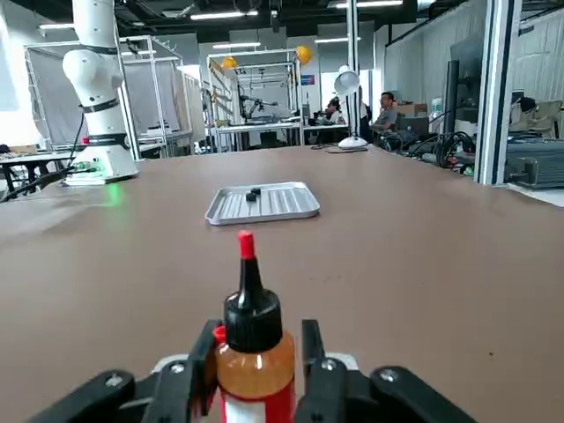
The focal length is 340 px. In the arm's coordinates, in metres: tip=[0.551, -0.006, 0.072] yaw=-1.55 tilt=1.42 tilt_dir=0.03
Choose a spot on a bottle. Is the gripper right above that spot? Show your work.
Bottle: pixel (256, 348)
Going straight down, the gripper lands: below the image
Offset right in the image ~ -0.001 m
Offset up in the image ~ -0.031 m (as if seen from straight overhead; perspective puts the point's pixel above the landing spot)
Image right, in the arm's axes = (cos(yaw), sin(yaw)) = (cos(-1.55), sin(-1.55)) = (0.021, -1.000)
Image up, in the arm's axes = (-sin(yaw), cos(yaw)) = (1.000, 0.021)
Move = offset right * image right + offset up * image up = -0.001 * (0.021, -1.000) + (-0.031) * (1.000, 0.021) = (-0.031, 0.000) m
New position = tip + move = (0.551, -0.006) + (-0.031, 0.000) = (0.520, -0.006) m
Distance to move = sqrt((-0.031)**2 + 0.000**2) = 0.031 m
Lined up (within 0.02 m)? 0.031 >= 0.02, so no
